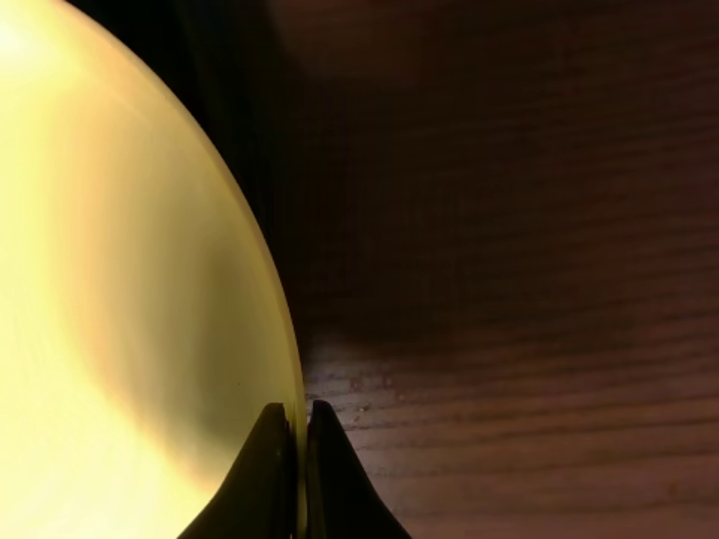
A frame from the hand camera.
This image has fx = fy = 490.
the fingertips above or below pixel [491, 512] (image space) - above
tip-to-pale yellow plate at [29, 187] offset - left: 5.8 centimetres; up: 4.3 centimetres; forward: 3.2 centimetres
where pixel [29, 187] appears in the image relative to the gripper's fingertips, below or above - above
